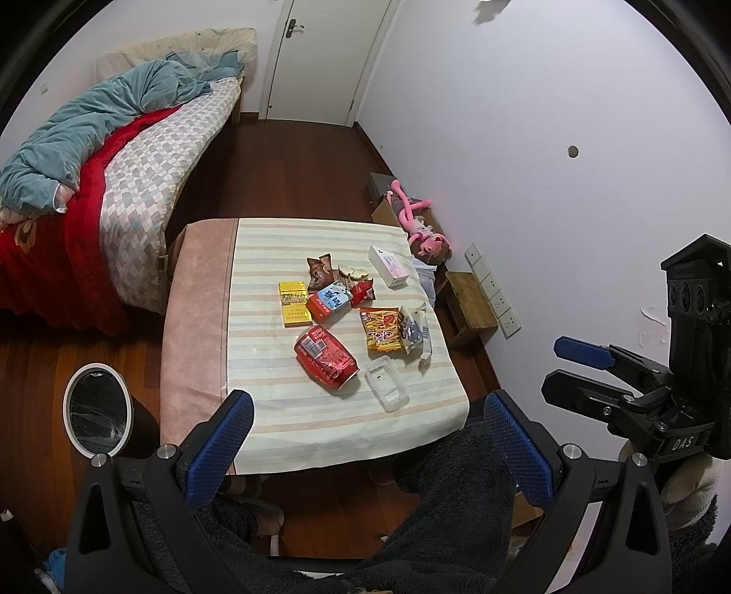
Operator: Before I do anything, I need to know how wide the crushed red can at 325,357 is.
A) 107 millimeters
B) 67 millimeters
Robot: A
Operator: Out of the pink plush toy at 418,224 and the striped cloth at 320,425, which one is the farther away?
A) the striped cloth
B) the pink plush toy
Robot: B
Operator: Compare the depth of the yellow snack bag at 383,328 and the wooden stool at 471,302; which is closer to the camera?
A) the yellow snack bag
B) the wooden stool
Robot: A
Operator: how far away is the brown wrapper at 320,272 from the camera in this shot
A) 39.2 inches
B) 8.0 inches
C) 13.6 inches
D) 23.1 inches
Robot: D
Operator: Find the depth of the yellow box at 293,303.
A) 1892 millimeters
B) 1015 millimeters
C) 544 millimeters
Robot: C
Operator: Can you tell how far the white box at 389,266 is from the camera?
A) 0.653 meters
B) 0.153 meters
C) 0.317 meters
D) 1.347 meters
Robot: A
